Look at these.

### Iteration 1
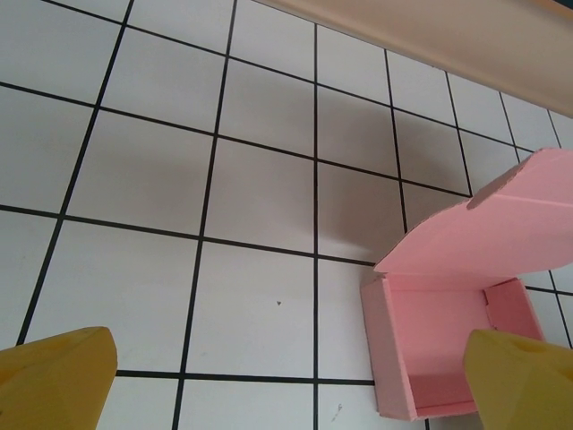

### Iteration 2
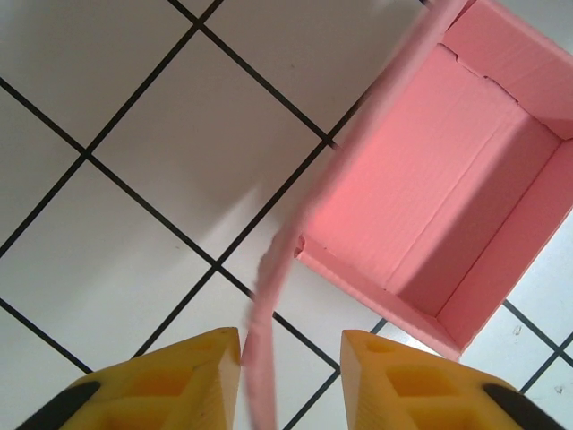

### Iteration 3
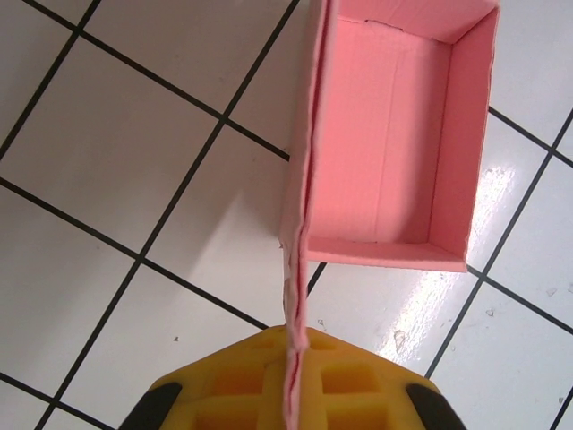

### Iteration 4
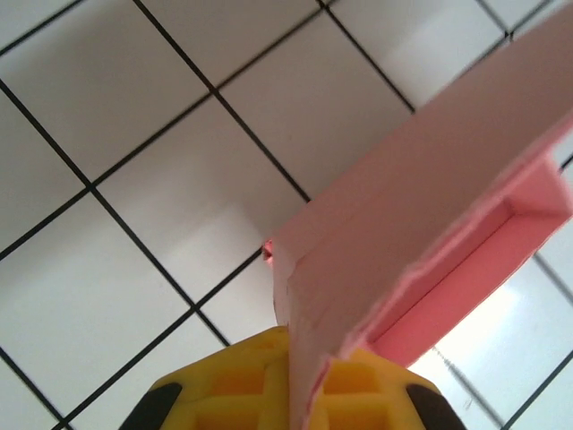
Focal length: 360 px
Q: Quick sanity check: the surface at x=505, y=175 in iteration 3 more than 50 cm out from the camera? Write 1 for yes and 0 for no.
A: 0
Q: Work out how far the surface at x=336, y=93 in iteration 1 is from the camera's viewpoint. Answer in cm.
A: 39.9
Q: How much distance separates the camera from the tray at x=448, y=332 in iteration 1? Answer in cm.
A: 32.8
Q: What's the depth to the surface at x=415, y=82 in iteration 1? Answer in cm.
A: 45.8
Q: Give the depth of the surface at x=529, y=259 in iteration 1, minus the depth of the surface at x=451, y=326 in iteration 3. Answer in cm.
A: 5.1
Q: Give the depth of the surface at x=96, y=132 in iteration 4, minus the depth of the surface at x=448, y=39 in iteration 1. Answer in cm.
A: -25.9
